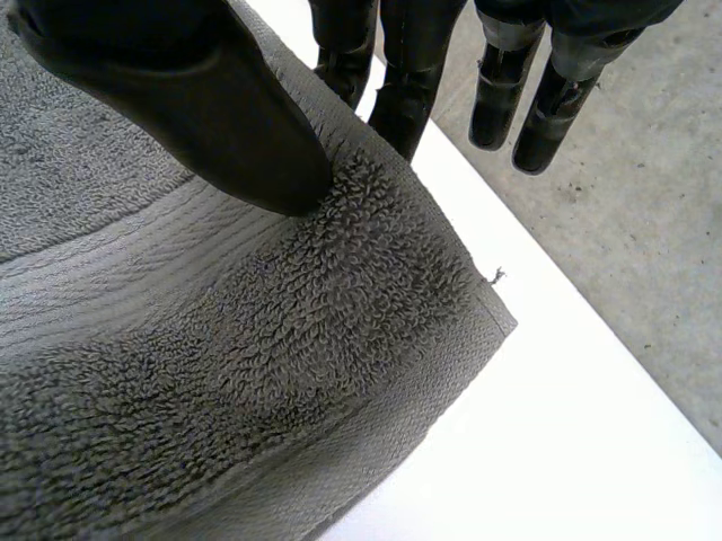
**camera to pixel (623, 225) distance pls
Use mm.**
501 millimetres

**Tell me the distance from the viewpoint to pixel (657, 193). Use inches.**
19 inches

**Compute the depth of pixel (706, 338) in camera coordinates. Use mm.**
463 millimetres

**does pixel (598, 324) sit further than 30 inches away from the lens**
No

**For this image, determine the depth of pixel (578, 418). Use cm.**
39 centimetres

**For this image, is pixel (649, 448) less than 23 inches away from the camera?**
Yes

